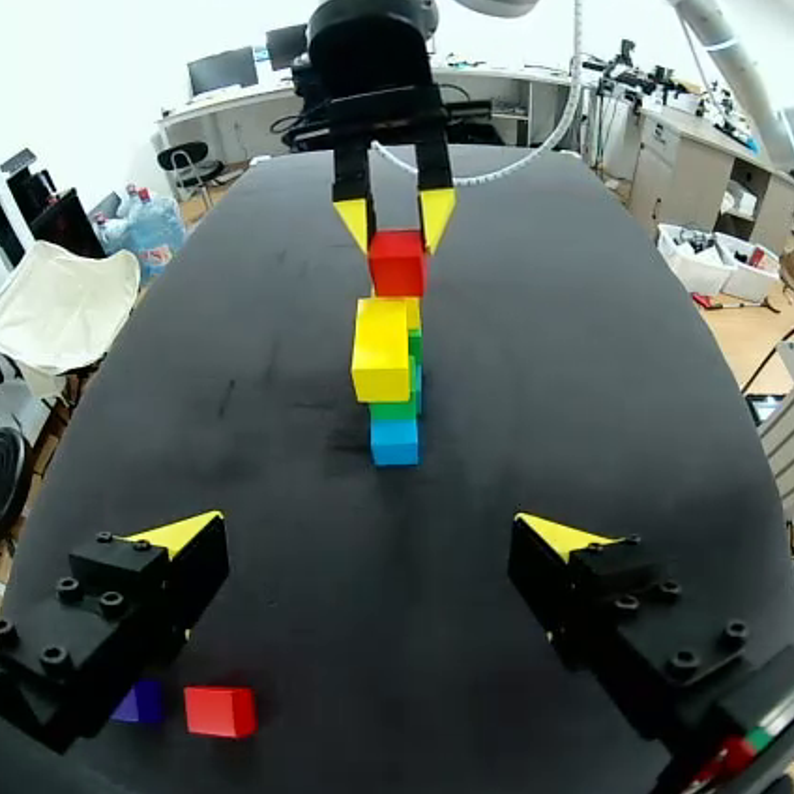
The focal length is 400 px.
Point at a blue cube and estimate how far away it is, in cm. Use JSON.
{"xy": [392, 437], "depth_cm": 25.1}
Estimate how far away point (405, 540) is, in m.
0.236
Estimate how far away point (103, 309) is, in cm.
112.2
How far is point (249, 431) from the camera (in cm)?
30.2
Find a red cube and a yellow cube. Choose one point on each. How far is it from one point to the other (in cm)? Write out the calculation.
Red cube: at (396, 249), depth ≈ 21.7 cm
Yellow cube: at (379, 343), depth ≈ 22.4 cm
Offset across the image ≈ 5.4 cm
Depth offset = 22.4 - 21.7 = 0.7 cm
Total distance = √(offset across the image² + depth offset²) = √(5.4² + 0.7²) = 5.4 cm
